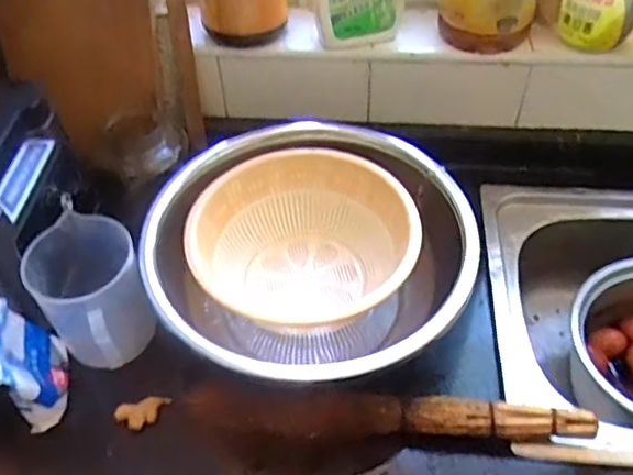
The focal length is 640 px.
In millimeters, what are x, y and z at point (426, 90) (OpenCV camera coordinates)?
(148, -197, 859)

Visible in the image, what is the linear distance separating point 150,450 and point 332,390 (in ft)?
0.643

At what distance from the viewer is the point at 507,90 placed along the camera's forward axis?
0.860m

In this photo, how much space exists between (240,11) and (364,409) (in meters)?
0.498

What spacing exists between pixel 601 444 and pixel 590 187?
15.14 inches

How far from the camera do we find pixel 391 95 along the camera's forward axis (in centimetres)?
85.6

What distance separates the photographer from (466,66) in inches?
33.26

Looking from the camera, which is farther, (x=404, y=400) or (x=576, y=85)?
(x=576, y=85)

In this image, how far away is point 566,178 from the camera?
35.43 inches

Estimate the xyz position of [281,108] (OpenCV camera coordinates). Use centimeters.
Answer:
(-4.8, -18.0, 88.7)

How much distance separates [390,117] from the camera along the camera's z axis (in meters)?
0.879

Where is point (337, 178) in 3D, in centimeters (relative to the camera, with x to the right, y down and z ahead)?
(2.6, -7.1, 77.4)

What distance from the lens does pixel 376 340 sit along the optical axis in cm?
74.9

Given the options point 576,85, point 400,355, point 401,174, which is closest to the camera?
point 400,355

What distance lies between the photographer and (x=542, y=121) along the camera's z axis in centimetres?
88.3

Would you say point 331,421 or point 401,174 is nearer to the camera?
point 331,421

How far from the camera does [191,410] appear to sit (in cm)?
66.7

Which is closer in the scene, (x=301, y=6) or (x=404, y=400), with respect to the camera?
(x=404, y=400)

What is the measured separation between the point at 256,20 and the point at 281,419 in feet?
1.581

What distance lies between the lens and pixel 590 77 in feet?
2.688

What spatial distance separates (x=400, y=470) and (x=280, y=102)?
0.503 m

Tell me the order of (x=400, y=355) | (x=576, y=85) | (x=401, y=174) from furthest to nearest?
(x=576, y=85)
(x=401, y=174)
(x=400, y=355)

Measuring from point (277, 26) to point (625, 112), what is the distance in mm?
471
